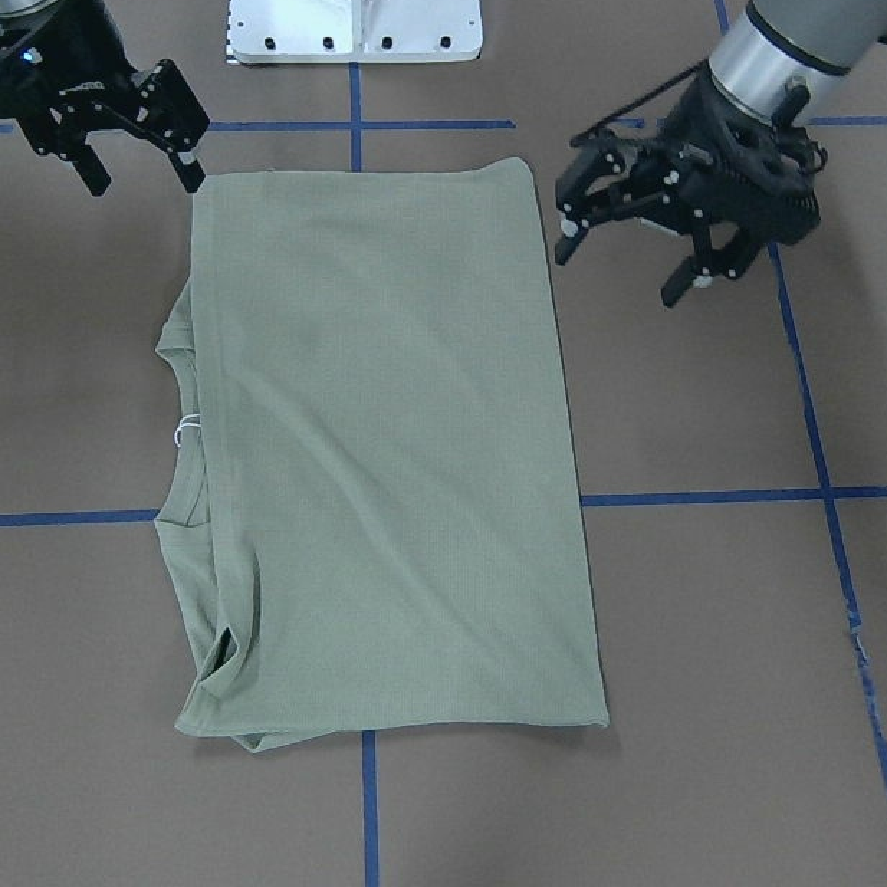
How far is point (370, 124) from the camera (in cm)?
100.4
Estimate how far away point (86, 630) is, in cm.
78.4
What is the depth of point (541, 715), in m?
0.749
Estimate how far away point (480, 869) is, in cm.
72.4
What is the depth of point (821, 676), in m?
0.790
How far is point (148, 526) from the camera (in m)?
0.820
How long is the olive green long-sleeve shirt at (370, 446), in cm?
51.8
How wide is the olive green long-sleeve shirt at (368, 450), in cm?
35.0
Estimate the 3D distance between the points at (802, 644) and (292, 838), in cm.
42.8
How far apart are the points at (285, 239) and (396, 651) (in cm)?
38.9
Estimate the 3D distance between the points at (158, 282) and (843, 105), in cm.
60.5
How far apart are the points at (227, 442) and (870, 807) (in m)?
0.577
